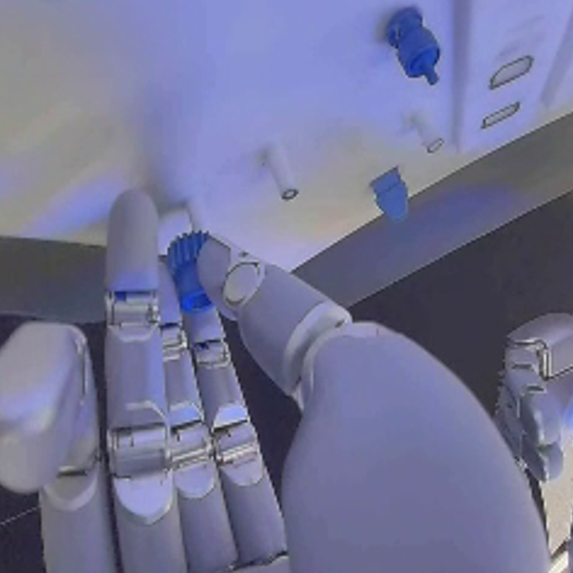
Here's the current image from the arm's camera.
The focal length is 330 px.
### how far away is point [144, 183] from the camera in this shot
Estimated at 4.9 inches.

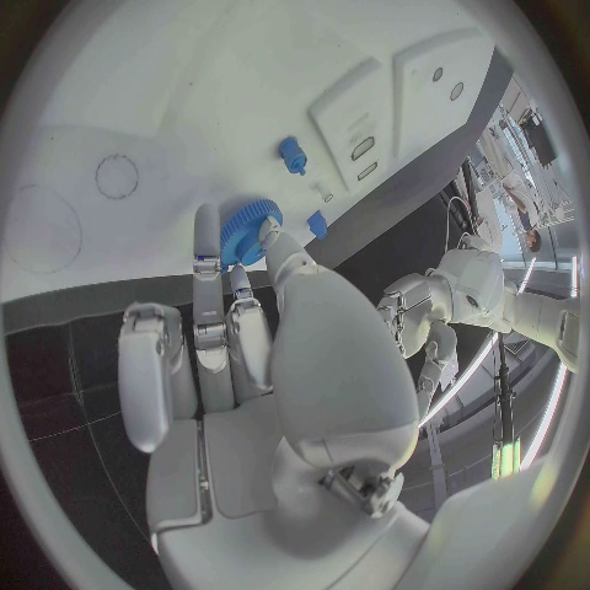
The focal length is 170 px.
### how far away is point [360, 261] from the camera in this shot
Estimated at 26.3 inches.

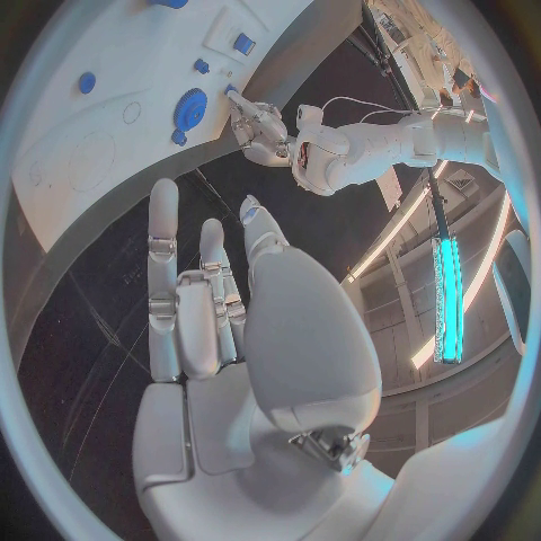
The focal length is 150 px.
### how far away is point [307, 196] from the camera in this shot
Estimated at 38.7 inches.

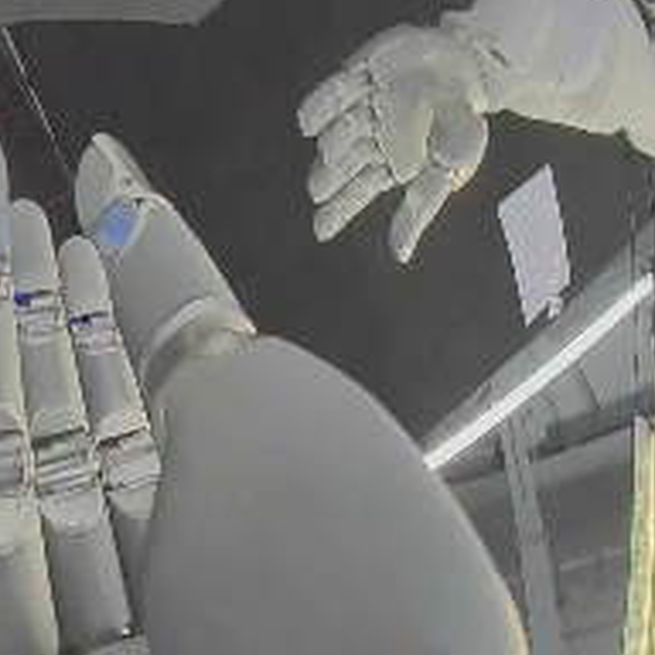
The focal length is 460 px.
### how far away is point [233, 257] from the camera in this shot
Estimated at 42.0 inches.

